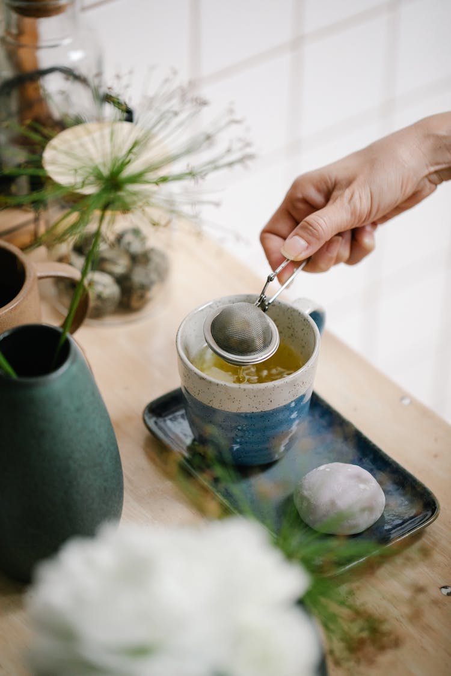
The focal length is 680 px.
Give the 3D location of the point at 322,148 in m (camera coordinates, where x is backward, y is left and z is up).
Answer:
(-1.32, -0.19, 0.37)

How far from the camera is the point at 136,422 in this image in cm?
70

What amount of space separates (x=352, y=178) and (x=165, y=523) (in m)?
0.44

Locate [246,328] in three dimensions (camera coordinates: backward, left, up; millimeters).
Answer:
(-590, -19, 8)

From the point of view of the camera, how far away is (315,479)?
0.57 metres

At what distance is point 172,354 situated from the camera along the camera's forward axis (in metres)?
0.79

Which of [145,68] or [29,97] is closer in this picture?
[29,97]

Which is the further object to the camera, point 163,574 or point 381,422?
point 381,422

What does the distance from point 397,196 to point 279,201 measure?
21.2 inches

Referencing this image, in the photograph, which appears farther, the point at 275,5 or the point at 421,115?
the point at 421,115

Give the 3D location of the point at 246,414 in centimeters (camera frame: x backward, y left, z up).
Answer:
(-55, -2, -6)

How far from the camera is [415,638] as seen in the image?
0.52m

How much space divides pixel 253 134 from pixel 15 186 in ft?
1.74

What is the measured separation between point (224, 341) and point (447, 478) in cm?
26

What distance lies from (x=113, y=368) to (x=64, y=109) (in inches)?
12.6

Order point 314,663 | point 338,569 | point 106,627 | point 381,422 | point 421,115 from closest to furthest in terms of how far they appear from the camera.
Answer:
point 106,627 → point 314,663 → point 338,569 → point 381,422 → point 421,115

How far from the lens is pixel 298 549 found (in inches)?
20.4

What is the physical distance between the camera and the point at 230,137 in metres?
1.18

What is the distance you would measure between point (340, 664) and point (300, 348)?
26 centimetres

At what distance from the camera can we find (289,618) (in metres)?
0.33

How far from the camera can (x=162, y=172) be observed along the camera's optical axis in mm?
787

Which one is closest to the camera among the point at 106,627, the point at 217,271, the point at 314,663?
the point at 106,627

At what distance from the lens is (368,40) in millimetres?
1239
